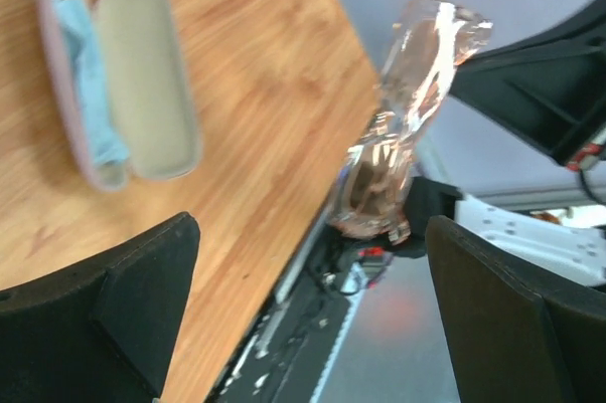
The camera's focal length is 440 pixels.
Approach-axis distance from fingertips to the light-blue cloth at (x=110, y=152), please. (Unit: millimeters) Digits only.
134
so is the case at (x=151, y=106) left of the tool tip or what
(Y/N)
Y
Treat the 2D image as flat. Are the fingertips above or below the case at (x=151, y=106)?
below
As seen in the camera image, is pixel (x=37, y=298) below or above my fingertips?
below
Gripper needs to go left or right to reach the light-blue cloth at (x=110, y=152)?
left
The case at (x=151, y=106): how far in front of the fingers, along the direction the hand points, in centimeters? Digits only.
19.3
